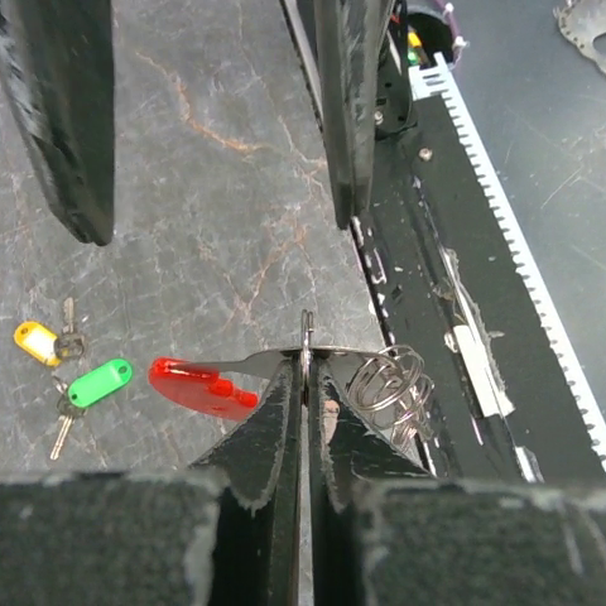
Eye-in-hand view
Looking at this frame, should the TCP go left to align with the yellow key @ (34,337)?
Yep
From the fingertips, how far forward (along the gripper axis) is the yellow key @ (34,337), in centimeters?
Approx. 17.0 centimeters
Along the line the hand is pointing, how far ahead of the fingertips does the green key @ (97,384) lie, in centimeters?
Approx. 13.2 centimeters
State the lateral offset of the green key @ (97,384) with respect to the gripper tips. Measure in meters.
0.157 meters to the left
